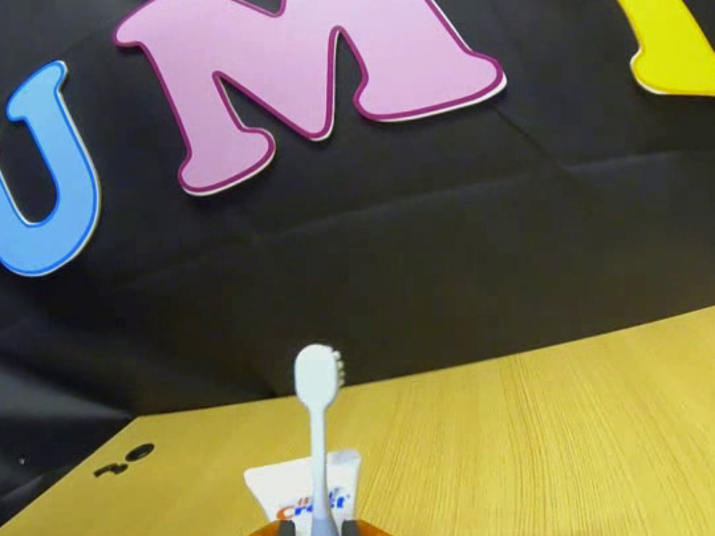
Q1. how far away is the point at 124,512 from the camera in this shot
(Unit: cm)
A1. It's about 35.7 centimetres away.

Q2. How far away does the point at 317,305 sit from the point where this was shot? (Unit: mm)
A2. About 494 millimetres.

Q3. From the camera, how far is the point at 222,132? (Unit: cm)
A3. 41.7 centimetres or so.

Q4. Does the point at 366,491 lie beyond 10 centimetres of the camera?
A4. yes

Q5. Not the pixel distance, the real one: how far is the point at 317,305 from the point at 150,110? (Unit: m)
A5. It's about 0.326 metres.

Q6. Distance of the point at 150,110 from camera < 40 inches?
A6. yes

